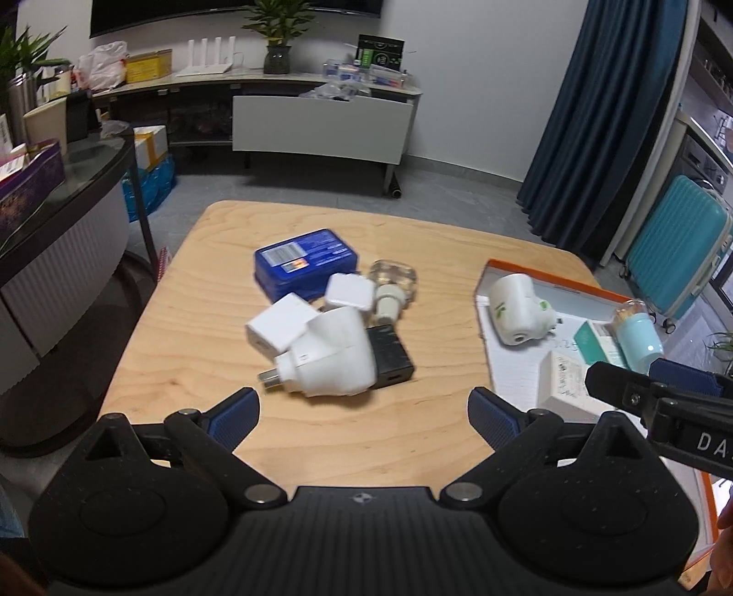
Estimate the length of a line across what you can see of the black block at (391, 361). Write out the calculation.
Actual size ≈ 4.9 cm
Endpoints: (388, 324), (393, 385)
Apparent size = √((393 - 388)² + (385 - 324)²) = 61 px
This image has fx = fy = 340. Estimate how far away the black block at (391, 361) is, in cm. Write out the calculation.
Distance from the camera = focal length × actual size / apparent size = 340 × 4.9 / 61 = 27.3 cm
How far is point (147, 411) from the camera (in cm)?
20.3
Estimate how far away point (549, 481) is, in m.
0.057
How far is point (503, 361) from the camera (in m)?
0.299
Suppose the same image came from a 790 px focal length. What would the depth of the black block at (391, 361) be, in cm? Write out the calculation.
Distance from the camera = focal length × actual size / apparent size = 790 × 4.9 / 61 = 63.5 cm
